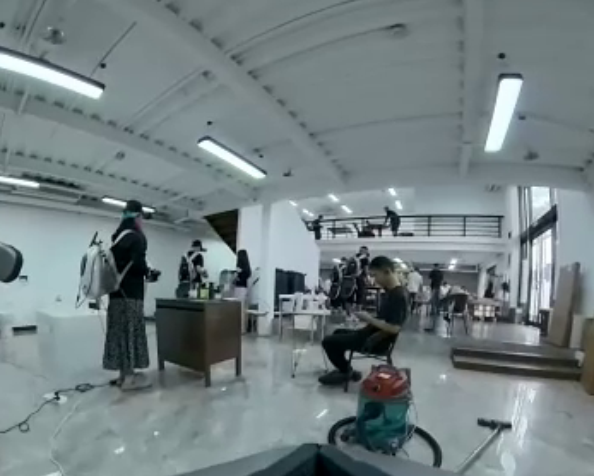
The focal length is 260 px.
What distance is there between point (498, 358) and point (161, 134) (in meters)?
5.333

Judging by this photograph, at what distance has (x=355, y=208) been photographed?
597.0 centimetres

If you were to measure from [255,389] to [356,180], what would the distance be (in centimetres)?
355.8

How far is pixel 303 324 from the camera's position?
13.510ft

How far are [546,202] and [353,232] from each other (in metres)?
4.218

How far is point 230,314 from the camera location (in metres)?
2.286

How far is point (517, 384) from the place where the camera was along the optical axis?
1.861 metres

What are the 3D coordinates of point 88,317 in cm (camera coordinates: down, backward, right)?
(71.1, -235.3, -231.2)

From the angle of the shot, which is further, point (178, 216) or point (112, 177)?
point (178, 216)

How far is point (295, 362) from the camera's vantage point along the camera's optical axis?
8.836ft

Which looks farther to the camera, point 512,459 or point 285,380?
point 285,380

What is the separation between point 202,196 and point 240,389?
15.780 feet

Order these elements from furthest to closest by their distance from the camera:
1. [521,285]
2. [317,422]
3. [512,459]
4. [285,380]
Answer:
[521,285], [285,380], [317,422], [512,459]

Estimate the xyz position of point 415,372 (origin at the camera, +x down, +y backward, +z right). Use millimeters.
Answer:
(1439, -2418, 1328)

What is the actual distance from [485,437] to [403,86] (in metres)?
3.036

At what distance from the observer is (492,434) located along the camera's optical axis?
1.048m

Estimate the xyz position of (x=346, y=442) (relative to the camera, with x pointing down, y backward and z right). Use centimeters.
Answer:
(113.6, -113.2, 27.4)

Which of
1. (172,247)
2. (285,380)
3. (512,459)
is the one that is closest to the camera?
(512,459)

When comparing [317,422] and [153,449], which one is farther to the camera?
[317,422]

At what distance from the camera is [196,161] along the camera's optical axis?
13.648 ft

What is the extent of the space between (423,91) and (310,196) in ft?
8.827

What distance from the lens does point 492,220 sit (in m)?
4.713

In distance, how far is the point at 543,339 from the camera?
308.9cm
